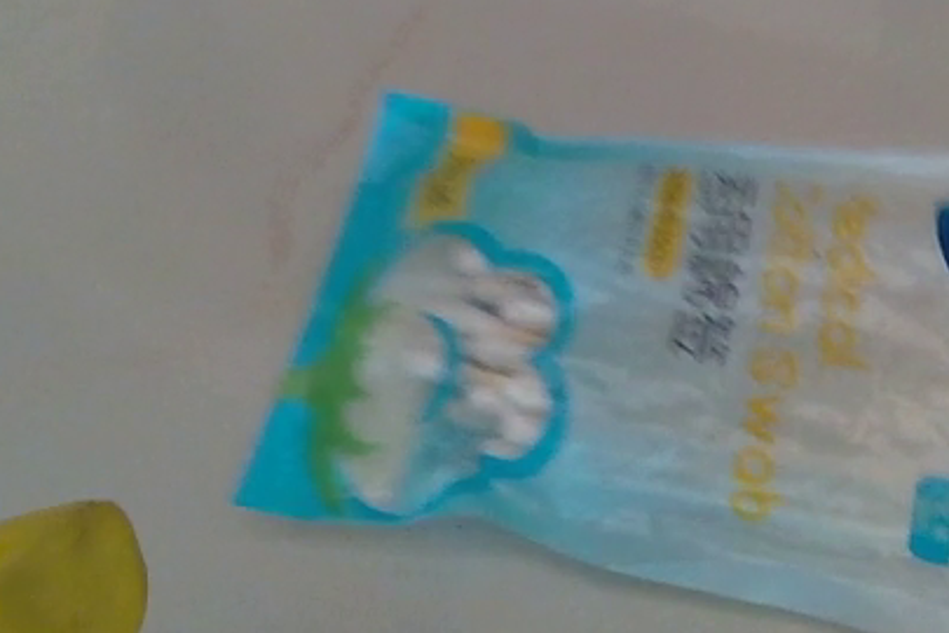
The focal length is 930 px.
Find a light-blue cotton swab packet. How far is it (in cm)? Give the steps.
Position in the image: (748, 371)
Edge pixels: (742, 602), (843, 151)
Apparent size = sqrt((843 - 742)^2 + (602 - 151)^2) = 462 px
Physical size: about 8.8 cm
Distance from the camera = focal length * physical size / apparent size = 930 * 8.8 / 462 = 17.7 cm
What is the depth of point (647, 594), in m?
0.16
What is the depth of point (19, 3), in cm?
29.9
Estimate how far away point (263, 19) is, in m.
0.27
